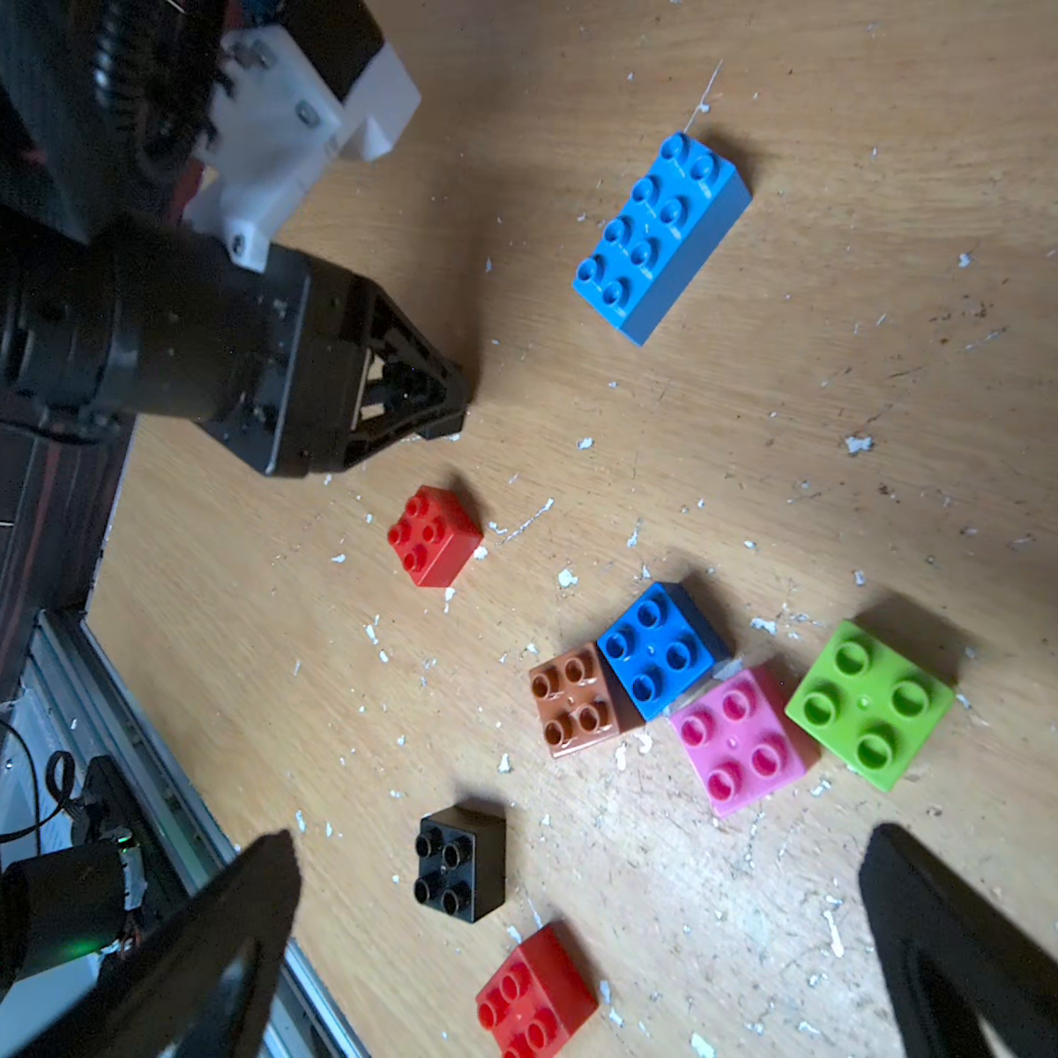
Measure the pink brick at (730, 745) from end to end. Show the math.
Actual size: about 3.1 cm
Endpoints: (693, 764), (783, 719)
Apparent size = sqrt((783 - 693)^2 + (764 - 719)^2) = 101 px
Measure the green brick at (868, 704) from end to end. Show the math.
Actual size: about 3.1 cm
Endpoints: (835, 752), (902, 656)
Apparent size = sqrt((902 - 835)^2 + (752 - 656)^2) = 117 px
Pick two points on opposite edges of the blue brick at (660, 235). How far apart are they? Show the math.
Actual size: about 3.6 cm
Endpoints: (623, 208), (701, 266)
Apparent size = sqrt((701 - 623)^2 + (266 - 208)^2) = 97 px
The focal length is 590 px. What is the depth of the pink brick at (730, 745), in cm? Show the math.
Distance from the camera = focal length * actual size / apparent size = 590 * 3.1 / 101 = 18.1 cm
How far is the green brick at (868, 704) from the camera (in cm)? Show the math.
Distance from the camera = focal length * actual size / apparent size = 590 * 3.1 / 117 = 15.6 cm
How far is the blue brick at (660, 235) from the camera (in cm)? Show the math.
Distance from the camera = focal length * actual size / apparent size = 590 * 3.6 / 97 = 21.9 cm
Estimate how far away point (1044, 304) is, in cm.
16.4
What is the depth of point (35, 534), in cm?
56.1
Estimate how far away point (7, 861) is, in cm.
38.8
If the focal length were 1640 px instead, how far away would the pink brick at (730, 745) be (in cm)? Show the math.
Distance from the camera = focal length * actual size / apparent size = 1640 * 3.1 / 101 = 50.3 cm
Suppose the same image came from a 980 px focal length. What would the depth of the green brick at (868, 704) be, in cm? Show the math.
Distance from the camera = focal length * actual size / apparent size = 980 * 3.1 / 117 = 26.0 cm
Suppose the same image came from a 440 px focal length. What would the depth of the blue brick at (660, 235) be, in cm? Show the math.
Distance from the camera = focal length * actual size / apparent size = 440 * 3.6 / 97 = 16.3 cm
